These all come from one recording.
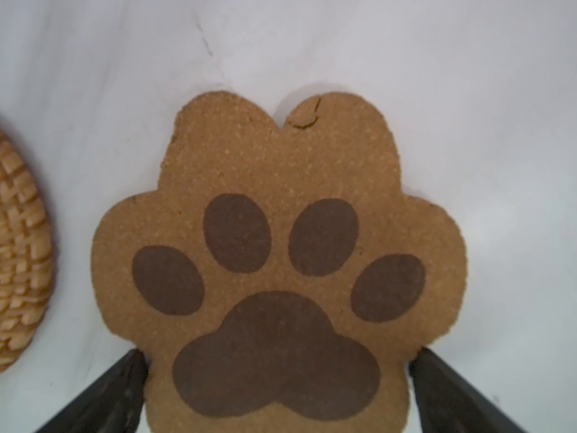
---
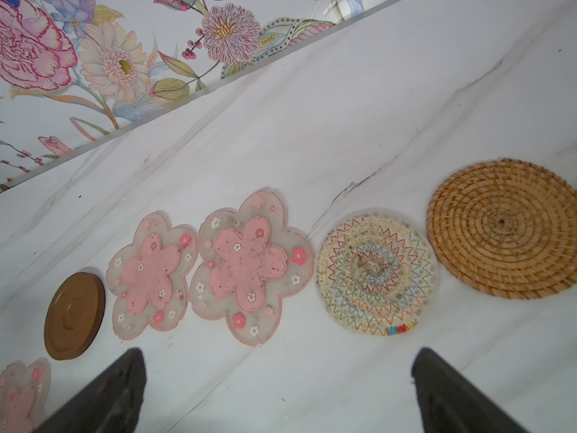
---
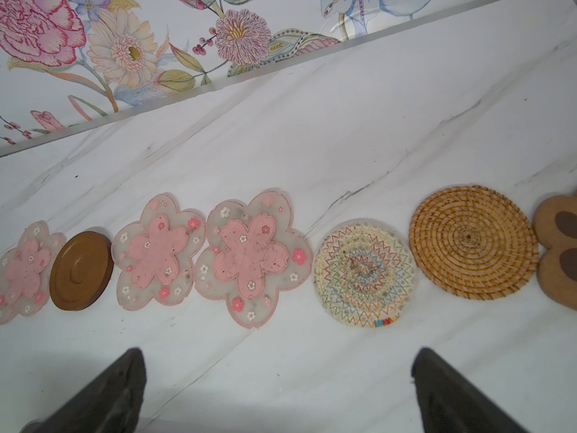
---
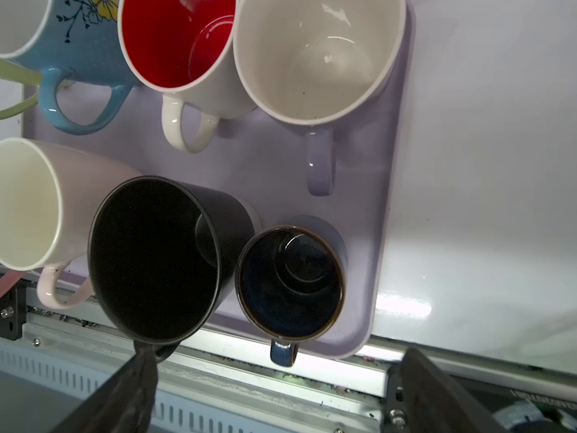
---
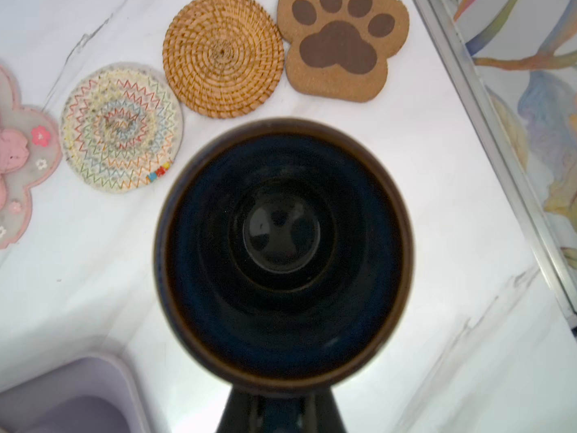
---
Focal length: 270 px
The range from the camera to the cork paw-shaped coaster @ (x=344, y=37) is 9 inches.
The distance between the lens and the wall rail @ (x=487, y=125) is 12 inches.
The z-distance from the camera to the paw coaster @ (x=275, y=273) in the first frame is 3 inches.
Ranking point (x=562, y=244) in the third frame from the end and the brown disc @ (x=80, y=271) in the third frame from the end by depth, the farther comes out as the brown disc @ (x=80, y=271) in the third frame from the end.
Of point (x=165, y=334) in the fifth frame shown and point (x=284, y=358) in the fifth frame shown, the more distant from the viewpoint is point (x=165, y=334) in the fifth frame shown.
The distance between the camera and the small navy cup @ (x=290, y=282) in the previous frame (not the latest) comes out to 9 inches.
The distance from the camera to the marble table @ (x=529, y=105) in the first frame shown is 3 inches.
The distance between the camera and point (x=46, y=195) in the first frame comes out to 3 inches.
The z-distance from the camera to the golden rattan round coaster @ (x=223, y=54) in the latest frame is 9 inches.
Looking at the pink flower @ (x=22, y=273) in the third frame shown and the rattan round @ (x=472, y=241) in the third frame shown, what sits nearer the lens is the rattan round.
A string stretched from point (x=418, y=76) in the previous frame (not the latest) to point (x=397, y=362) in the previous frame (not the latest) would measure 8 inches.
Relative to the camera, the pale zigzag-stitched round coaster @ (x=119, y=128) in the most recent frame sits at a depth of 9 inches.
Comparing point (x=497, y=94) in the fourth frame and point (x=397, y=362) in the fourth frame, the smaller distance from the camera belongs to point (x=497, y=94) in the fourth frame.
